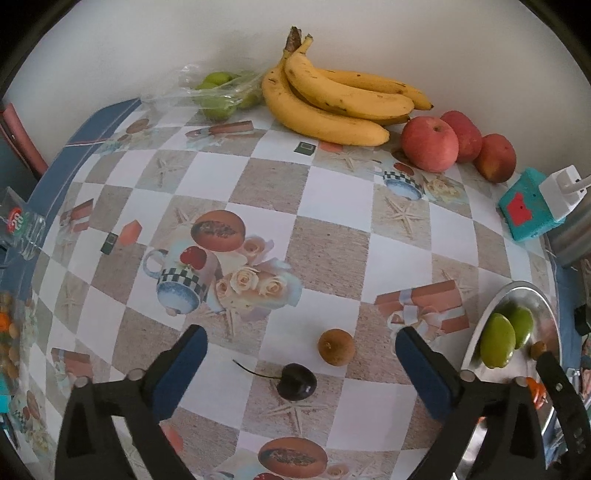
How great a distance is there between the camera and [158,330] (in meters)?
0.16

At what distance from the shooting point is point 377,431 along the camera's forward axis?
0.13 meters

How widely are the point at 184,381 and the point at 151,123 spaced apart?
0.38 meters

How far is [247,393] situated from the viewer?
0.14 m

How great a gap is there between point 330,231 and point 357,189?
5.7 centimetres

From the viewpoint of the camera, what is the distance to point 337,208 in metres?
0.20

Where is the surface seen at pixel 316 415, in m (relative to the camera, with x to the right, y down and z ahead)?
(0.013, 0.116, 0.140)

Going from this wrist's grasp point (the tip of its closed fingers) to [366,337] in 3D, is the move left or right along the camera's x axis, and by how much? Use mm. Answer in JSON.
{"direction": "right", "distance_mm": 52}

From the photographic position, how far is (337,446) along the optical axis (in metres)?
0.13

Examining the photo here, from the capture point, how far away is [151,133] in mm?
248

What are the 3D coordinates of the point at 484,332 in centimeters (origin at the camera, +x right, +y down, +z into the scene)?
(17.2, 6.7, 15.0)

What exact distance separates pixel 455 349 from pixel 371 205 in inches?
6.22

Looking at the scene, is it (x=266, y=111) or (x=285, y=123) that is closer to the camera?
(x=285, y=123)

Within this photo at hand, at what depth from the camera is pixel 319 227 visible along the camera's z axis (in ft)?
0.64

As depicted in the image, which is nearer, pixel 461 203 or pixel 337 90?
pixel 337 90

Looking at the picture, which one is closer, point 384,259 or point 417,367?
point 417,367

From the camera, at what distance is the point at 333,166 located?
0.728 feet

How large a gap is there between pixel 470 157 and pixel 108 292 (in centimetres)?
47.0

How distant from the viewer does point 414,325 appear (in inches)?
6.55

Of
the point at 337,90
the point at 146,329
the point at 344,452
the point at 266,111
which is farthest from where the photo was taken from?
the point at 266,111

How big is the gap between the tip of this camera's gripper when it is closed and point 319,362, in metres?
0.05

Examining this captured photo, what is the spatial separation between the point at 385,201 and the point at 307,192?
0.08 m

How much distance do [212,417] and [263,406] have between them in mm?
42

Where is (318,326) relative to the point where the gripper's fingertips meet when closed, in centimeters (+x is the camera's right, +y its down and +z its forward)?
(1.4, 1.5, 3.5)

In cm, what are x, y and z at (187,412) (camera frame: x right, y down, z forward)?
(-8.8, 12.0, 13.3)

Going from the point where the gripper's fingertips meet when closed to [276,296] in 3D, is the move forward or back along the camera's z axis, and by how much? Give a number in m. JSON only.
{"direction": "forward", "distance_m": 0.042}

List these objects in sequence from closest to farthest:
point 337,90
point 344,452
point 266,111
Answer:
1. point 344,452
2. point 337,90
3. point 266,111
